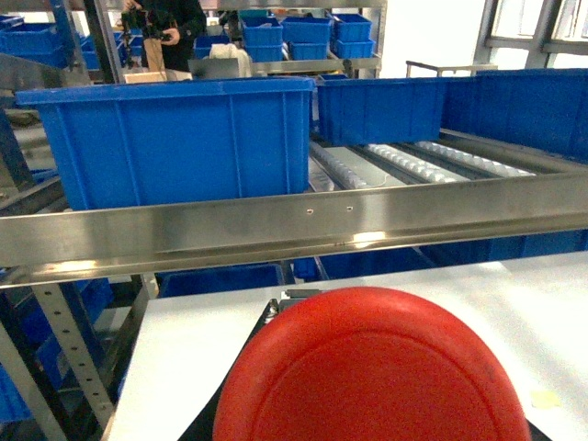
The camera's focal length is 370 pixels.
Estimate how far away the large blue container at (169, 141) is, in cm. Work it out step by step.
True size ≈ 32.1 cm
Endpoints: (52, 150), (308, 132)
Apparent size = √((308 − 52)² + (150 − 132)²) = 257 px
Distance from the camera = focal length × true size ÷ apparent size = 370 × 32.1 ÷ 257 = 46.2 cm
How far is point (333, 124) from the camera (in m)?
0.989
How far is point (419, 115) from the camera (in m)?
1.021
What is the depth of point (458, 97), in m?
1.063
